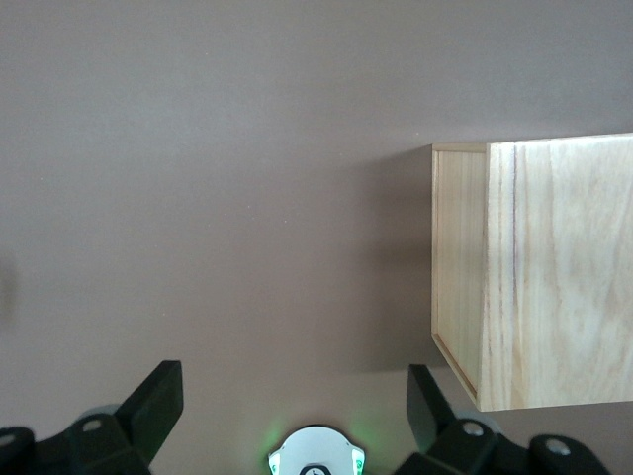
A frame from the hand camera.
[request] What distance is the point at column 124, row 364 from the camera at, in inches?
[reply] 27.8
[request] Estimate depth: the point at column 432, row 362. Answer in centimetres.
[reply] 71.6
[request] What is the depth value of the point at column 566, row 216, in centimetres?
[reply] 43.9
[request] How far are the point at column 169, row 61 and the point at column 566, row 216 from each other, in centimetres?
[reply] 59.1
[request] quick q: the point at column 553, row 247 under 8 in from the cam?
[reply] no
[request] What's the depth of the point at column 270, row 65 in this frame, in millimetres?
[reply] 591
